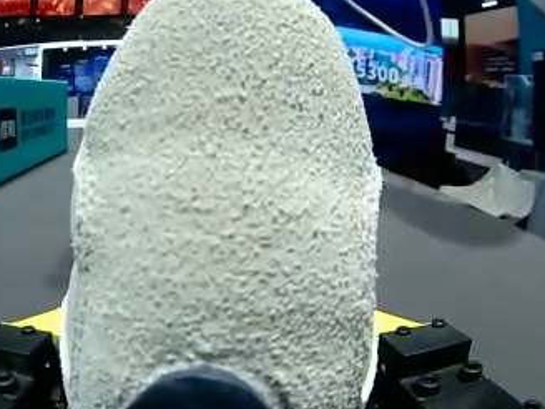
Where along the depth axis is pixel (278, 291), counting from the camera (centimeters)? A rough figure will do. 5 centimeters
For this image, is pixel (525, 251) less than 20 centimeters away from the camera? no
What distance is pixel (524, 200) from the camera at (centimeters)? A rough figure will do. 154 centimeters
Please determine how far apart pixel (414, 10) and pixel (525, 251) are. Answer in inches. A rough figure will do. 124 inches
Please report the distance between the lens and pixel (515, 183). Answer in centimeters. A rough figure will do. 161 centimeters
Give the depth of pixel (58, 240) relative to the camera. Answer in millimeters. 235 millimeters
